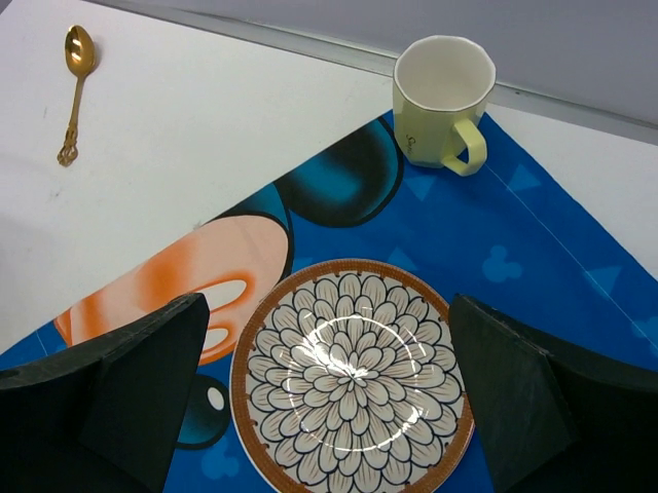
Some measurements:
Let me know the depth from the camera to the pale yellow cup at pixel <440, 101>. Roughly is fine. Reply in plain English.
Seen from the camera, the pale yellow cup at pixel <440, 101> lies at a depth of 36 cm.

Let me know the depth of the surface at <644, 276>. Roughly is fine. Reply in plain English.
Seen from the camera, the surface at <644, 276> lies at a depth of 36 cm.

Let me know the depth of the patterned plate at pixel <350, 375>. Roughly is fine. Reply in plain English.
Seen from the camera, the patterned plate at pixel <350, 375> lies at a depth of 36 cm.

